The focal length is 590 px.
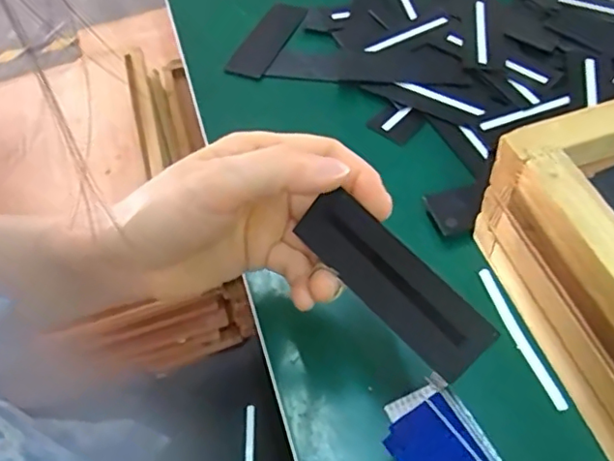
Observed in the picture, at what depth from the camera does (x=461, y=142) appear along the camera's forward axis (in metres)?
0.389

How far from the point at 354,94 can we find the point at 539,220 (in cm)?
19.2

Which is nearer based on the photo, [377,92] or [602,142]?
[602,142]

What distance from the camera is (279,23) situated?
18.68 inches

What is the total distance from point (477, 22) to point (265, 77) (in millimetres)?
168

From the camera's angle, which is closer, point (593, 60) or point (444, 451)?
point (444, 451)

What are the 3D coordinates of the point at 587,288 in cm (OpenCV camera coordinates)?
(11.6, 2.4, 24.2)

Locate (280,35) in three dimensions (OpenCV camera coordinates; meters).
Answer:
(-0.020, -0.153, 0.468)

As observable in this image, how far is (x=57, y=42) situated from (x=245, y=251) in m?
1.714

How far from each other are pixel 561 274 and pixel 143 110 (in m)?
0.857

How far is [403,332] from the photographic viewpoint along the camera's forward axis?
243 mm

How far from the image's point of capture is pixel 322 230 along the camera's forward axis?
25.5 cm

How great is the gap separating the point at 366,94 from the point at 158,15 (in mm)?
1302

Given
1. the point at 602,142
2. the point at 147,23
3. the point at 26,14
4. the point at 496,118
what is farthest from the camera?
the point at 26,14

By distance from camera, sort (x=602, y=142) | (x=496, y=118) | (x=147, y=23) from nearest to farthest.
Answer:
1. (x=602, y=142)
2. (x=496, y=118)
3. (x=147, y=23)

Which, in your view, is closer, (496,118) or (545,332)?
(545,332)

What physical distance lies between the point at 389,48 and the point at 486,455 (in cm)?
30.6

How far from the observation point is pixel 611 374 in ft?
0.803

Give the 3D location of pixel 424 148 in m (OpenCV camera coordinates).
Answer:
(0.077, -0.053, 0.387)

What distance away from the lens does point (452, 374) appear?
9.27 inches

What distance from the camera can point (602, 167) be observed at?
276 millimetres

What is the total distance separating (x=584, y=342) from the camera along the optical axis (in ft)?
0.848

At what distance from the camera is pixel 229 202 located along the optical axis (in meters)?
0.235
